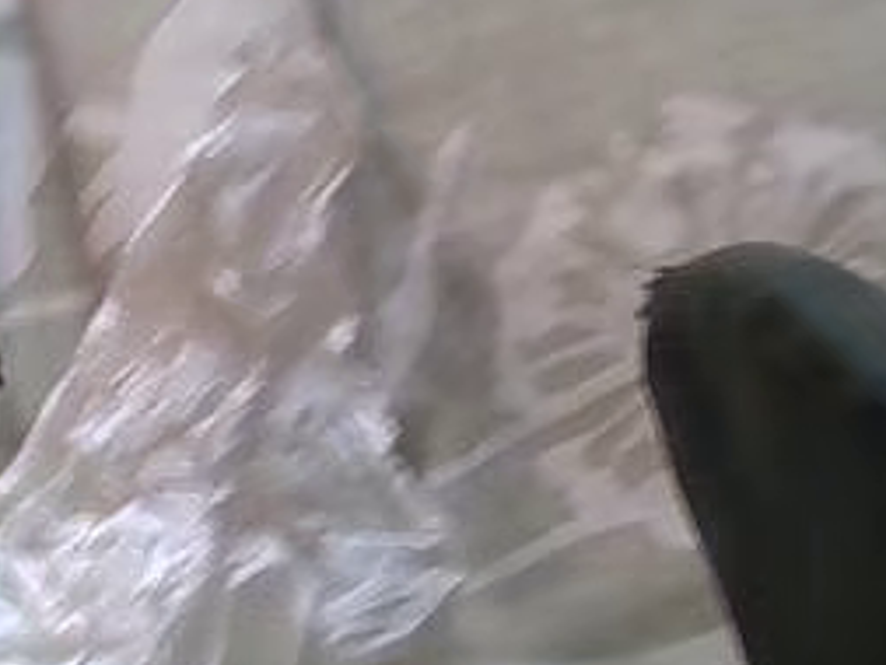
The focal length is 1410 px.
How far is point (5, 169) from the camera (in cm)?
18.0
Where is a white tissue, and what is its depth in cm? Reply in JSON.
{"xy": [204, 565], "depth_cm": 13.9}
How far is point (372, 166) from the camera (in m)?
0.185
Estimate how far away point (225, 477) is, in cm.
14.5
